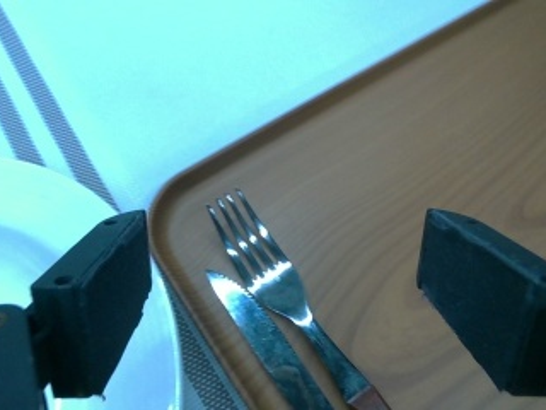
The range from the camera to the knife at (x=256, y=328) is 17.0 centimeters.
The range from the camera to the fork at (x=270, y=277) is 18.2 centimeters.
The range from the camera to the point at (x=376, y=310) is 17.9 centimeters.
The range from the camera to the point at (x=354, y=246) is 19.3 centimeters.
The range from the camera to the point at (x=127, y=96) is 23.0 centimeters.
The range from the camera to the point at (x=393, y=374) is 16.7 centimeters.
